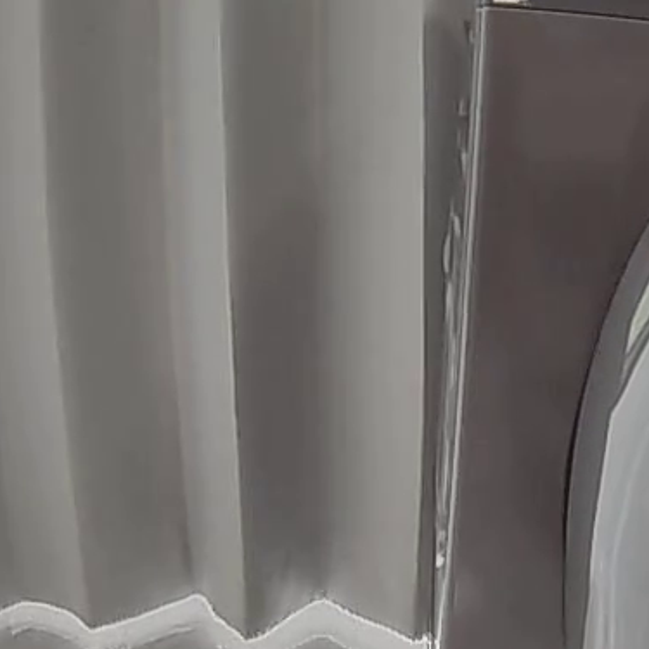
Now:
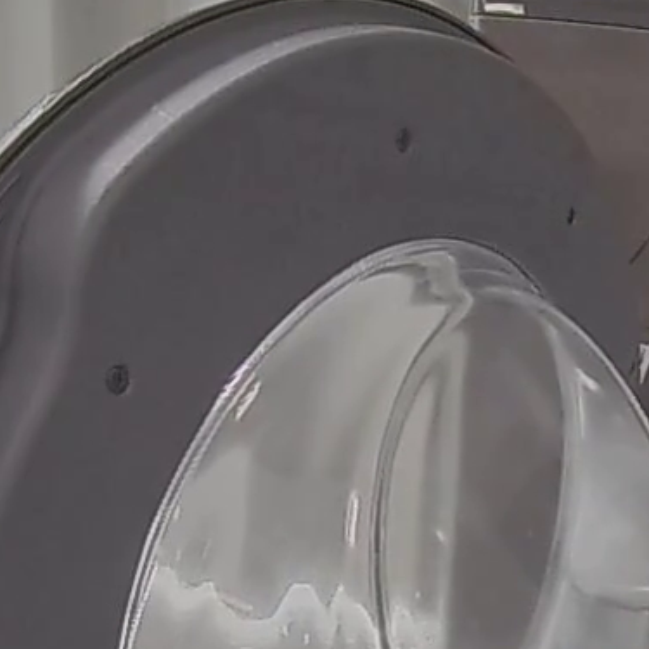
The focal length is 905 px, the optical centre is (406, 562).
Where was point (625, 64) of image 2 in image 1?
[645, 60]
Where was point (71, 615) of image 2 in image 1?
moved
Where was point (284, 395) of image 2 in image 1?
moved
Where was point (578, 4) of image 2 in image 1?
out of view
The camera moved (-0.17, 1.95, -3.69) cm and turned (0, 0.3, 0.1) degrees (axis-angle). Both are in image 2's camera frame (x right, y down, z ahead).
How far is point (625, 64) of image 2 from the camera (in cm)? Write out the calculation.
In image 1: (645, 60)
Lens distortion: too large to triangulate
Estimated depth ≈ 45.8 cm
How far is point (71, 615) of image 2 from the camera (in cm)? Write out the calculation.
In image 1: it moved, so can't triangulate
Estimated depth ≈ 23.5 cm
